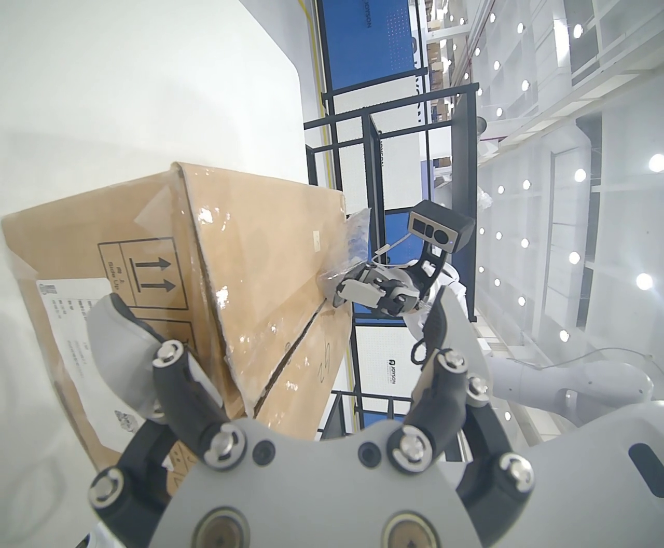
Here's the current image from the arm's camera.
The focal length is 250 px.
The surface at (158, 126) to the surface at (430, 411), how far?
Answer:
About 0.340 m.
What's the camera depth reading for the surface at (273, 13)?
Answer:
About 1.812 m.
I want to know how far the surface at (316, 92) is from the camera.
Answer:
About 2.704 m.
